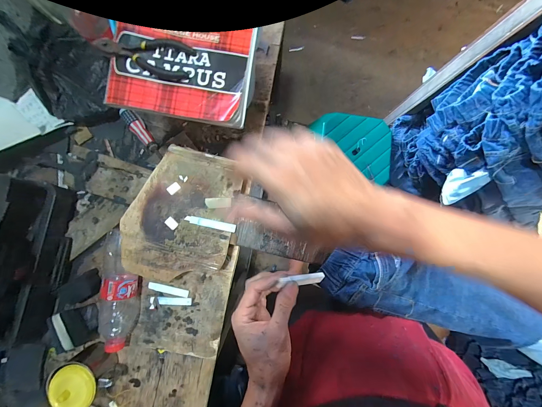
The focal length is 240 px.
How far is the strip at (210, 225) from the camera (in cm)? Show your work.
Edge pixels: (184, 218), (235, 229)
Physical size ≈ 9.5 cm
Size in the image = √((235 - 184)² + (229 - 218)²) = 52 px
Depth = focal length · physical size / size in the image = 240 · 9.5 / 52 = 43.8 cm
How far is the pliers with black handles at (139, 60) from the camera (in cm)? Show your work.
Edge pixels: (92, 42), (188, 74)
Physical size ≈ 12.6 cm
Size in the image = √((188 - 92)² + (74 - 42)²) = 101 px
Depth = focal length · physical size / size in the image = 240 · 12.6 / 101 = 29.9 cm
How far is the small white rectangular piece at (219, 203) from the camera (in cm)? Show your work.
Edge pixels: (204, 203), (231, 202)
Physical size ≈ 5.0 cm
Size in the image = √((231 - 204)² + (203 - 202)²) = 27 px
Depth = focal length · physical size / size in the image = 240 · 5.0 / 27 = 44.4 cm
